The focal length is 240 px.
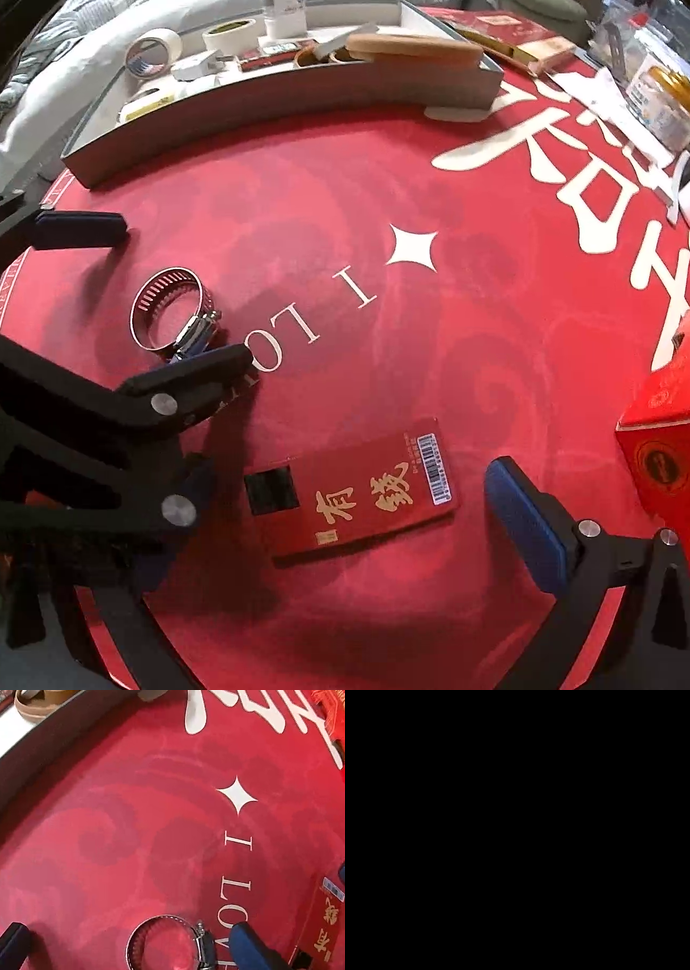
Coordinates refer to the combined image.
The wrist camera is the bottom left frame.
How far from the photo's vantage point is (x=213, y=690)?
197 millimetres

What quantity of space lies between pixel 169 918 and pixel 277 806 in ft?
0.334

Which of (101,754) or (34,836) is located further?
(101,754)

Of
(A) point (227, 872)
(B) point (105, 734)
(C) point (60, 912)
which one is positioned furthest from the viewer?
(B) point (105, 734)

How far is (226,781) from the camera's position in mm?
149

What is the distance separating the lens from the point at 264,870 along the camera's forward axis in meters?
0.129

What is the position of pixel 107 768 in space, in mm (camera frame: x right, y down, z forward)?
(-38, -39, 138)

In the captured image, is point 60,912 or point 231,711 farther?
point 231,711

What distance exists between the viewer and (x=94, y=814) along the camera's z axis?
124 mm

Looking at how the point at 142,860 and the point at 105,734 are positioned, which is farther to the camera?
the point at 105,734

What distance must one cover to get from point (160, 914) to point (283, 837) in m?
0.091

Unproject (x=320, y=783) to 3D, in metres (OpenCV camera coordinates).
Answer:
(0.129, -0.043, 0.172)

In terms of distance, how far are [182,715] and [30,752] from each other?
4.57 inches

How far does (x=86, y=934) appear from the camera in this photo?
99 millimetres

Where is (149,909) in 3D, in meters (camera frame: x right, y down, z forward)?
(-0.010, 0.038, 0.109)

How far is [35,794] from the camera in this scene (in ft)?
0.405

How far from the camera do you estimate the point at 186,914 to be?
0.365 ft

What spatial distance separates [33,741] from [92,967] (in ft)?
0.402

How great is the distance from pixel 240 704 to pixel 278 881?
16.0 centimetres

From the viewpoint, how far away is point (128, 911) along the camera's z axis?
0.107m

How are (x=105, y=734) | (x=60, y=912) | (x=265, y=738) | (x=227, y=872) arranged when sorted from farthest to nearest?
(x=265, y=738) > (x=105, y=734) > (x=227, y=872) > (x=60, y=912)

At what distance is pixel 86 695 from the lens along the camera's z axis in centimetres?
12.3

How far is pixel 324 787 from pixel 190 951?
0.557 feet
